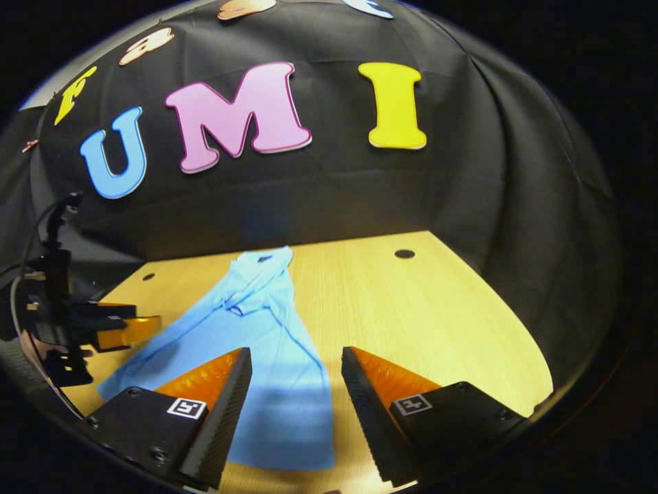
How far off is the surface at (x=334, y=121) from the surface at (x=360, y=280)? A rough figure will do. -> approx 43 centimetres
If I'm looking through this camera, how far away is the surface at (x=146, y=344)? A rough figure will do. -> 26 centimetres or so.
Give the depth of the surface at (x=271, y=127) relative to the camera. A rough figure will do. -> Roughly 46 centimetres.
Which is nearer to the camera, would you say: the surface at (x=160, y=363) or the surface at (x=189, y=179)? -> The surface at (x=160, y=363), I think.
How far does the camera sit from the surface at (x=334, y=121)? A rough figure will do. -> Roughly 46 centimetres from the viewpoint.
Work out how far the surface at (x=360, y=280) is from the camera's viewpoint. A rough figure will do. -> It's 45 centimetres away.
